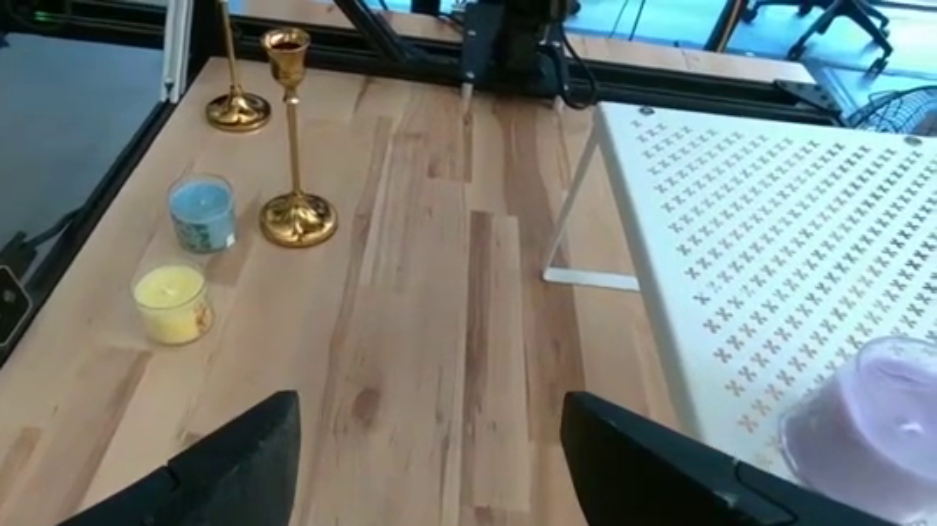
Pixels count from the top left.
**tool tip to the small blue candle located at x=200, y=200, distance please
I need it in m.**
I'd put it at 0.398 m.

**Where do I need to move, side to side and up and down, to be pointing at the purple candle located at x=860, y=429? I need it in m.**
Adjust 0.139 m to the right and 0.041 m down.

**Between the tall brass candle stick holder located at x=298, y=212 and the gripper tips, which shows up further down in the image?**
In the image, the gripper tips appear further down.

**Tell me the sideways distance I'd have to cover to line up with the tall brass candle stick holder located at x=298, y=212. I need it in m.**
0.089 m to the left, more or less.

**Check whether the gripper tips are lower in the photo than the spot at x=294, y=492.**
No.

